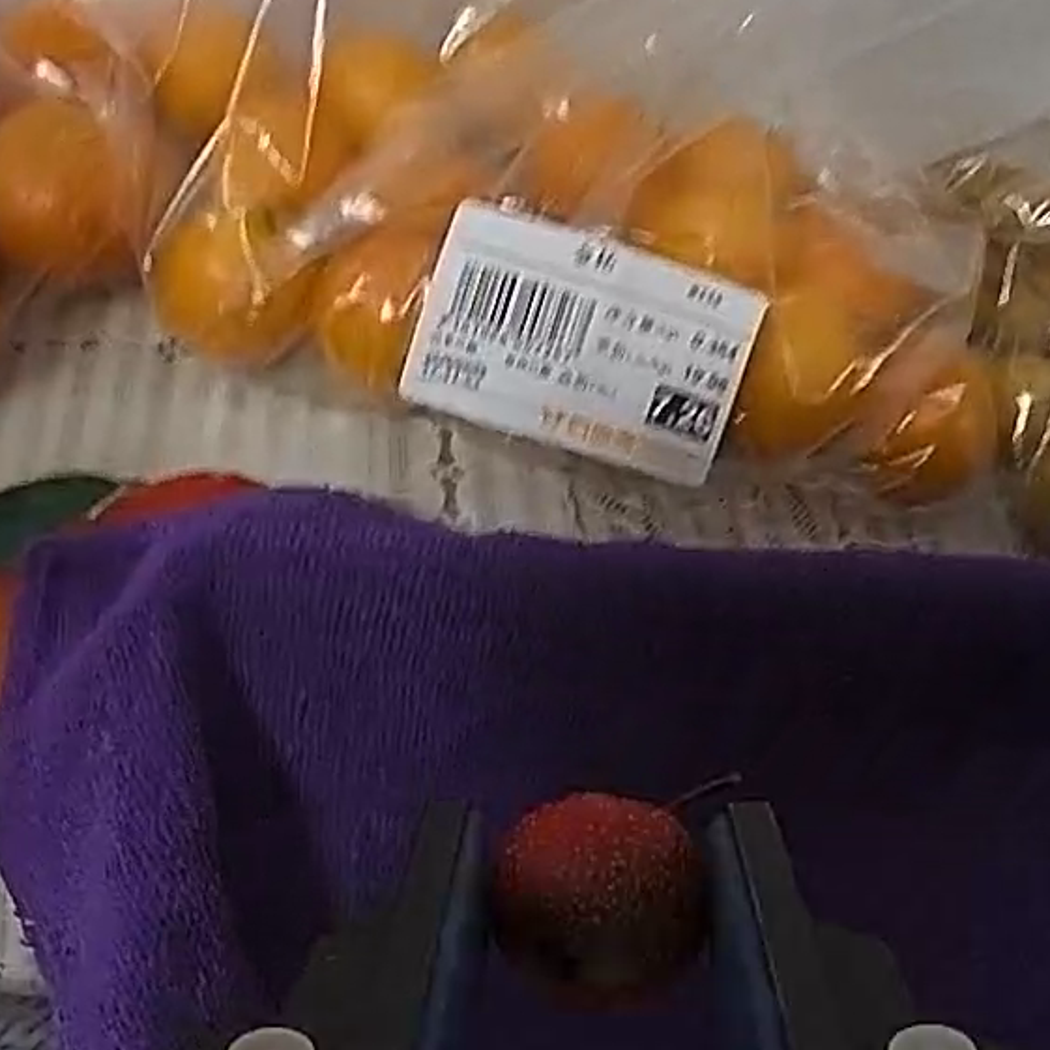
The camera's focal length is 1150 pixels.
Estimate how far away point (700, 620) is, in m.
0.163
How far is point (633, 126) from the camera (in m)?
0.207
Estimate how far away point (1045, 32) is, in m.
0.221
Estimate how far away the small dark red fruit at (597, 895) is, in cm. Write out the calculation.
Real size ~ 2.0 cm
Edges: (597, 792), (597, 998)
Apparent size = 998 - 792 = 206 px
Depth = focal length * real size / apparent size = 1150 * 2.0 / 206 = 11.2 cm
